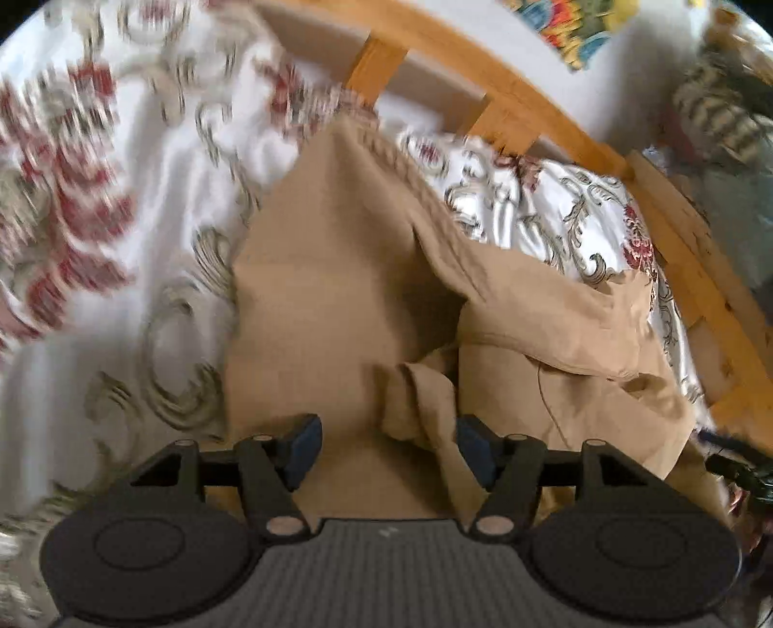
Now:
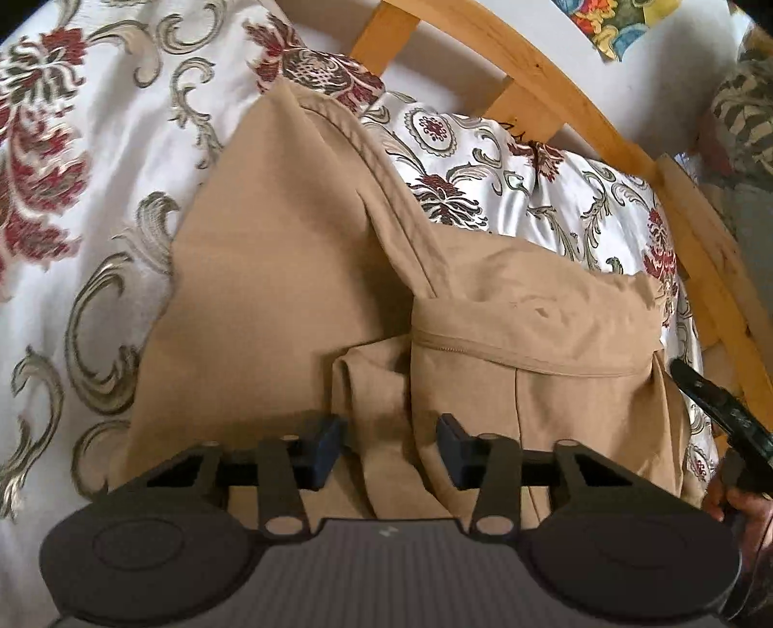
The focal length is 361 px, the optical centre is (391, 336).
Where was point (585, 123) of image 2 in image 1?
[558, 132]
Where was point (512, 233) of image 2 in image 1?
[507, 243]
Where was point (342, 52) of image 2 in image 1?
[337, 85]
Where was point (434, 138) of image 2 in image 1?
[429, 161]
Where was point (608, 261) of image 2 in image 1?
[591, 258]
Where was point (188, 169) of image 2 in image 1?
[227, 202]
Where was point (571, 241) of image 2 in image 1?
[557, 243]
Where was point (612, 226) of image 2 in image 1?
[592, 225]
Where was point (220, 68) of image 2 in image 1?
[236, 106]
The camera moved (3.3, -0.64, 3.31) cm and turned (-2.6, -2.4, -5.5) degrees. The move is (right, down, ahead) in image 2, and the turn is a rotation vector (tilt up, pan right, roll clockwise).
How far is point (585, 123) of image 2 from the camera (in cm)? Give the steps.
In image 1: (558, 132)
Lens distortion: too large to triangulate
Depth ≈ 40.0 cm
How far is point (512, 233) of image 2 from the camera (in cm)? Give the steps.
In image 1: (507, 243)
Lens distortion: too large to triangulate
Depth ≈ 30.2 cm
